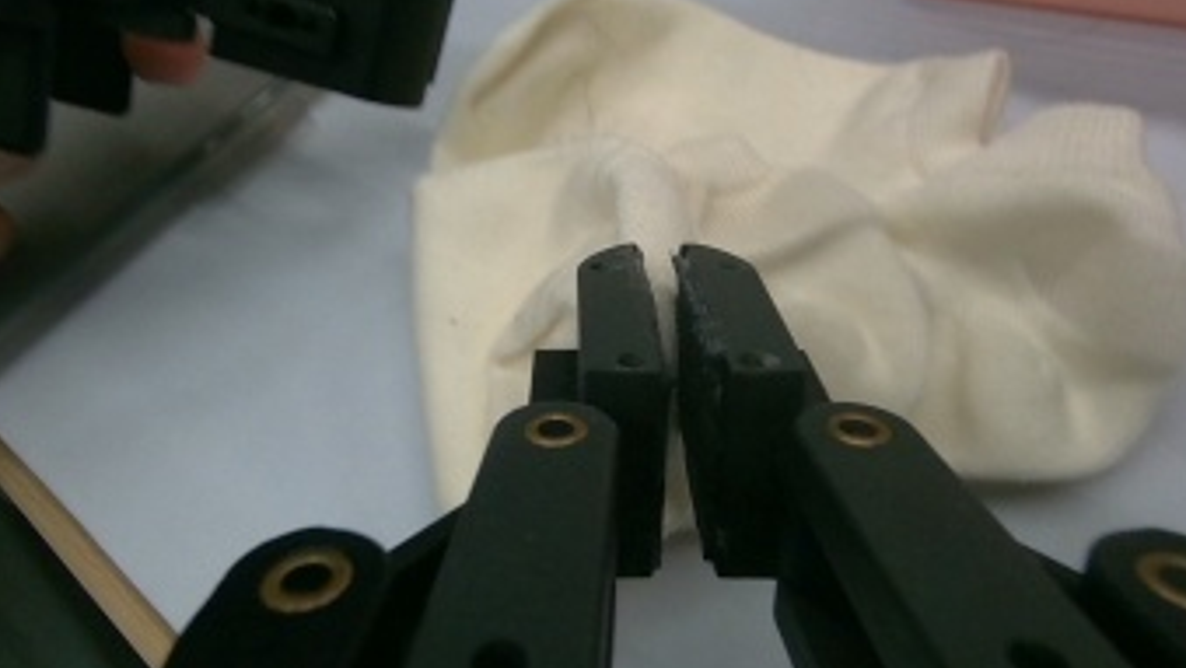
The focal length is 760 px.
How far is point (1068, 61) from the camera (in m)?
0.17
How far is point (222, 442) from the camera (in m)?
0.15
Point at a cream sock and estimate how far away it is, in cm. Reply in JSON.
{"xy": [841, 253], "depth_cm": 10.4}
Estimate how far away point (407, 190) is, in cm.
19.0
